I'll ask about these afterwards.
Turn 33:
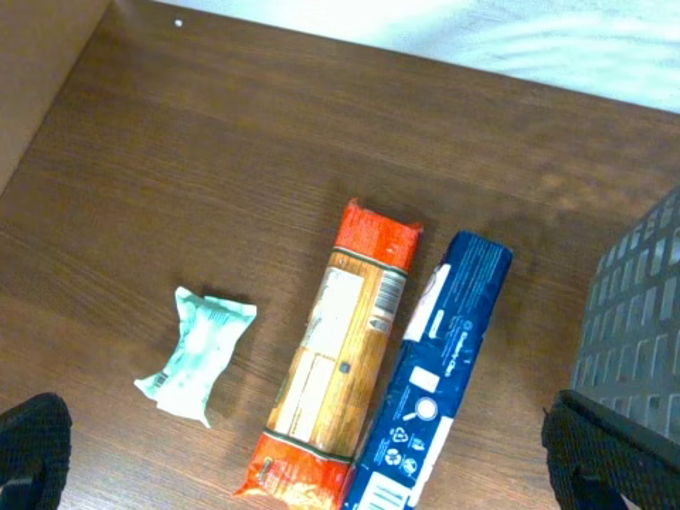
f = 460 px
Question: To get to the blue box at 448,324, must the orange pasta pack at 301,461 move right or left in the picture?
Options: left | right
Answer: right

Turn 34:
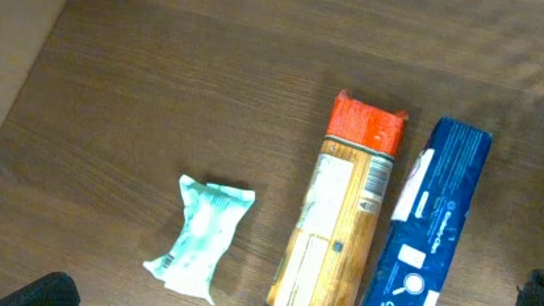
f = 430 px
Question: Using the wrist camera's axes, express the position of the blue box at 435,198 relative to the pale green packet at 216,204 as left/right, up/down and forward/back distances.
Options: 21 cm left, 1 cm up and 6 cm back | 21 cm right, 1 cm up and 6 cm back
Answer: 21 cm right, 1 cm up and 6 cm back

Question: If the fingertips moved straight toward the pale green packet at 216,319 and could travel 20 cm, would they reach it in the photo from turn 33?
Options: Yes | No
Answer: No

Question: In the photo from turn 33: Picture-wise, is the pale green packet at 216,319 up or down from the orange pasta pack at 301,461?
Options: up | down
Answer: up

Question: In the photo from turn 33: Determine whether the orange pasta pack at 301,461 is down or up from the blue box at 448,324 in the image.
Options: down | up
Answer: down

